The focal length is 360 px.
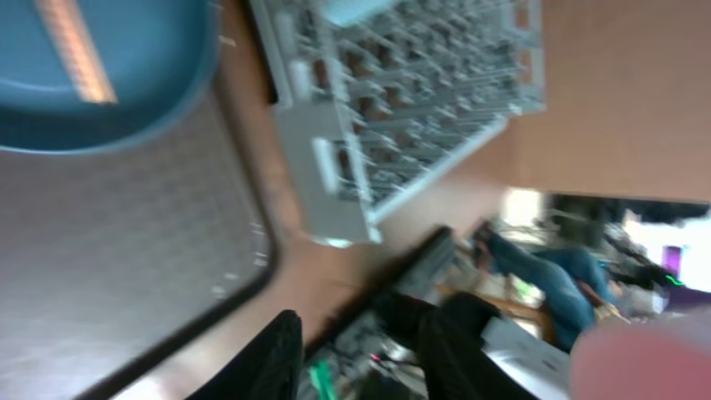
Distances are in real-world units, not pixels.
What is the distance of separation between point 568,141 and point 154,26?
78.8 cm

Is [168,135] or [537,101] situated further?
[537,101]

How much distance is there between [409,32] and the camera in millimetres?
487

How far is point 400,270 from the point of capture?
54.7 centimetres

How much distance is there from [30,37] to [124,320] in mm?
212

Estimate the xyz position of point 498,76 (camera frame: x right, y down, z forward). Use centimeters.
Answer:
(25.3, -22.5, 64.9)

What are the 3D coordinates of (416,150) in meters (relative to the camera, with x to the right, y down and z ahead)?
(0.083, -0.072, 0.522)

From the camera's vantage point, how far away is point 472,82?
2.015 ft

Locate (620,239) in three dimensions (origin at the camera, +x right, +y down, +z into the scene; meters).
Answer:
(2.137, 0.315, 2.913)

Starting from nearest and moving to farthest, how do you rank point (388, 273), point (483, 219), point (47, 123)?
1. point (47, 123)
2. point (388, 273)
3. point (483, 219)

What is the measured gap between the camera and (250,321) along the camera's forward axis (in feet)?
1.24

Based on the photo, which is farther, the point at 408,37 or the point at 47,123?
the point at 408,37

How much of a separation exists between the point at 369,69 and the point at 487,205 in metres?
0.45

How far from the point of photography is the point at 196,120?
1.030 feet

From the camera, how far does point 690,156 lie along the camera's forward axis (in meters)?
0.65

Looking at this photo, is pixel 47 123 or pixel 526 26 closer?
pixel 47 123

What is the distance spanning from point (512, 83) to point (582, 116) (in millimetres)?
193

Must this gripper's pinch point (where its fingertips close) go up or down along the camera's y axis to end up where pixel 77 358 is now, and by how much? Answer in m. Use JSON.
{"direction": "down", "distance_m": 0.085}

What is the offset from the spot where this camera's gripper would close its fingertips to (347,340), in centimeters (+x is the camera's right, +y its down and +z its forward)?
(-1.3, 14.3, 36.0)

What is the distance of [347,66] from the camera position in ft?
1.39

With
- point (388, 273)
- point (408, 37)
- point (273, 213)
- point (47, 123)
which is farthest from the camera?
point (388, 273)

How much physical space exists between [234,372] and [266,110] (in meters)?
0.33

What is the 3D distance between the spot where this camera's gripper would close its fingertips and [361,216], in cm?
25.4

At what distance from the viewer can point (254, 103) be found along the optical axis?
354mm

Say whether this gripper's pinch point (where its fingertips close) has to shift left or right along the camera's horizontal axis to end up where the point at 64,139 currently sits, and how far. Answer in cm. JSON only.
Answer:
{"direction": "left", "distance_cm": 18.4}

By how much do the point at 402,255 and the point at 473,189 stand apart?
24.5 cm

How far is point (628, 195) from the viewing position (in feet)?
2.43
